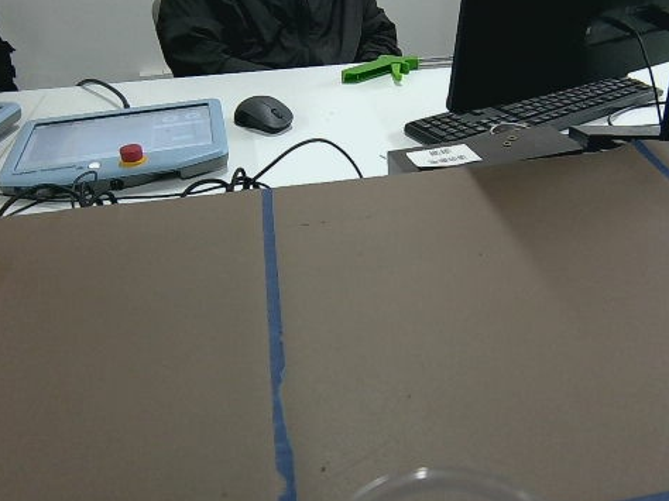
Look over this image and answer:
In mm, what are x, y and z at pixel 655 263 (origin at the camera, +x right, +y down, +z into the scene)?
(262, 11, 518)

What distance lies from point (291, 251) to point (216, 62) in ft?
2.977

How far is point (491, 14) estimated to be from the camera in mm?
647

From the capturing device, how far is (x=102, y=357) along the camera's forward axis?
0.465 metres

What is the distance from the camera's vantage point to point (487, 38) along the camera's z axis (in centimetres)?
66.3

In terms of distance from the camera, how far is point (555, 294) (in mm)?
491

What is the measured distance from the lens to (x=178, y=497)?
367 millimetres

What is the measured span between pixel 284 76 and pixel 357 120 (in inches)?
10.43

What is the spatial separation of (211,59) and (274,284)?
957 millimetres

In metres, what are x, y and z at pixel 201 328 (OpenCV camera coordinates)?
(-0.096, 0.056, 0.485)

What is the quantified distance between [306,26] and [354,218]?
947mm

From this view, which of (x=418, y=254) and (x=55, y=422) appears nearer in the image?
(x=55, y=422)

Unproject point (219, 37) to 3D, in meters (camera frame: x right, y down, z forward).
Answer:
(-0.243, -0.452, 1.382)

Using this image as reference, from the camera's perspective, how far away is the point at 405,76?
121.8 centimetres

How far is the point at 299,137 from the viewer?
1005 mm

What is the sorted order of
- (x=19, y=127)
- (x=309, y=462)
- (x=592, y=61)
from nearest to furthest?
(x=309, y=462) → (x=592, y=61) → (x=19, y=127)

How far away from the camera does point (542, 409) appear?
0.399m

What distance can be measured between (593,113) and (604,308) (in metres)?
0.614

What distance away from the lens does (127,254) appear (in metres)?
0.571

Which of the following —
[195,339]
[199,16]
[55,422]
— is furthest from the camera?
[199,16]

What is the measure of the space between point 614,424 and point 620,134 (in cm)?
57.0

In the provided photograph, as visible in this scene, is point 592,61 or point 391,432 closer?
point 391,432

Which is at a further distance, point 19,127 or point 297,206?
point 19,127
